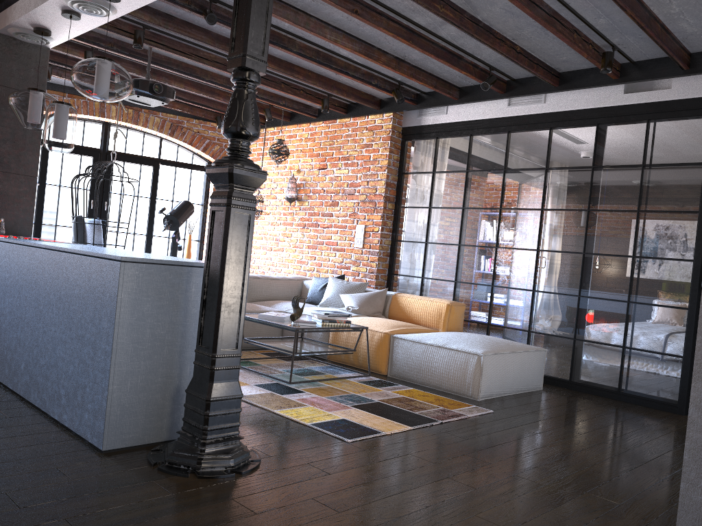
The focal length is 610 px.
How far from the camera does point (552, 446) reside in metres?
3.40

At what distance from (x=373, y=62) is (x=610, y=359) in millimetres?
3186

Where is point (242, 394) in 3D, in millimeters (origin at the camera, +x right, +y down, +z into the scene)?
(-471, 555, 2635)

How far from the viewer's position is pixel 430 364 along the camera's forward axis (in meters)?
4.69

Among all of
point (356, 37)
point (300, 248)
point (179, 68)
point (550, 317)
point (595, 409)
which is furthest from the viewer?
point (300, 248)

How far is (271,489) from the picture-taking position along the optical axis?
238 cm

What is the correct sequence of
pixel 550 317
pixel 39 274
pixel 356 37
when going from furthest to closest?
pixel 550 317 → pixel 356 37 → pixel 39 274

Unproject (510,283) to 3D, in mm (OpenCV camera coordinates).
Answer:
(1507, 154, 5749)

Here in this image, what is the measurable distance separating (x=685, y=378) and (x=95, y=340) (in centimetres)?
422

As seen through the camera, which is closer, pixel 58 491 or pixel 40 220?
pixel 58 491

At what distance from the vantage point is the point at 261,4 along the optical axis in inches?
102

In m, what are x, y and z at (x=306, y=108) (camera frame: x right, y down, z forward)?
(-0.54, -1.90, 7.28)

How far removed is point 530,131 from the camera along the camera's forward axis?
5.71 meters

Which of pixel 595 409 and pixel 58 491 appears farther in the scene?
pixel 595 409

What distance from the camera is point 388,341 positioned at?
5.02 m

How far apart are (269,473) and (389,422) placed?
1.14 meters

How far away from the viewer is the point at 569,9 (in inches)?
158

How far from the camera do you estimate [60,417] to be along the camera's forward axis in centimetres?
289

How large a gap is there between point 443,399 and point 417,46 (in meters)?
2.66

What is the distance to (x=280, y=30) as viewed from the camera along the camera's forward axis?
4.91 metres

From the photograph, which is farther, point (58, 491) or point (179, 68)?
point (179, 68)

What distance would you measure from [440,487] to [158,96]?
430 centimetres

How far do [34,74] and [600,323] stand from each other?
5124mm
